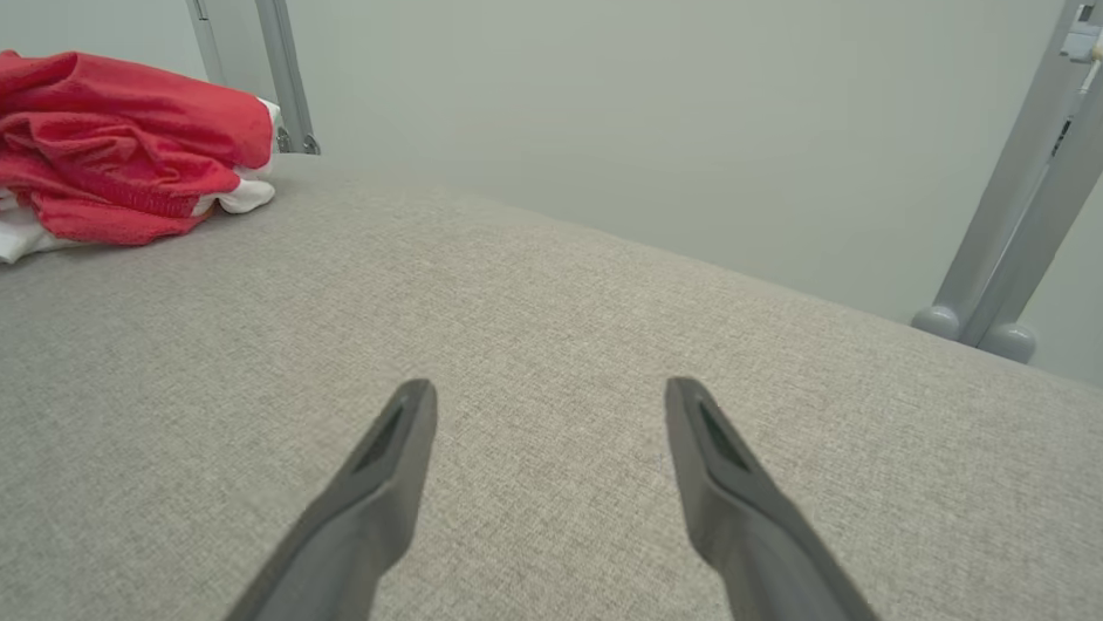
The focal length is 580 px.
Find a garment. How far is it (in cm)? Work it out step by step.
Pixel: (75, 152)
Edge pixels: (32, 57), (66, 246)
Apparent size = √((66 - 32)² + (246 - 57)²) = 192 px
True size ≈ 10.6 cm
Depth = focal length × true size / apparent size = 580 × 10.6 / 192 = 32.0 cm
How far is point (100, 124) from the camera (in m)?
0.331
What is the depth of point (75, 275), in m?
0.329
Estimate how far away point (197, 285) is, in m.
0.312
